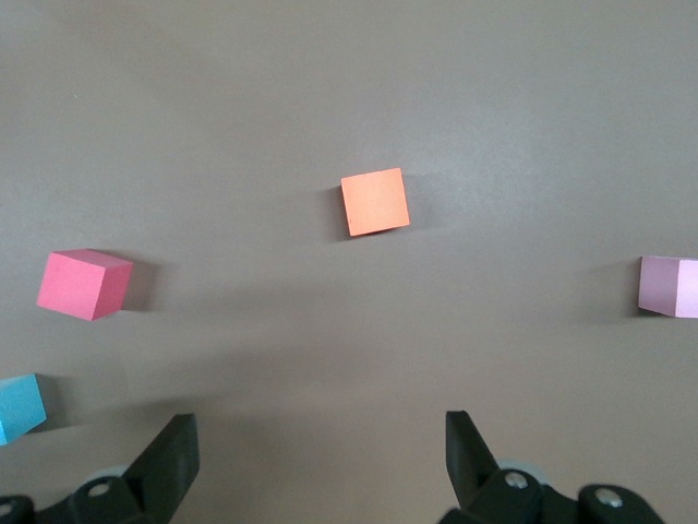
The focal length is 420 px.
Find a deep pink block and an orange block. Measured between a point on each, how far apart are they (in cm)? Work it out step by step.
Deep pink block: pixel (85, 281), depth: about 43.3 cm
Orange block: pixel (374, 195), depth: about 42.9 cm
Difference in the image plane: about 31.1 cm
Depth difference = 43.3 - 42.9 = 0.4 cm
Total distance = sqrt(difference in the image plane^2 + depth difference^2) = sqrt(31.1^2 + 0.4^2) = 31.1 cm
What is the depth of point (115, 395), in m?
0.504
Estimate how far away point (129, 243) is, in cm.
49.0
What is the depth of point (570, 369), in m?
0.506
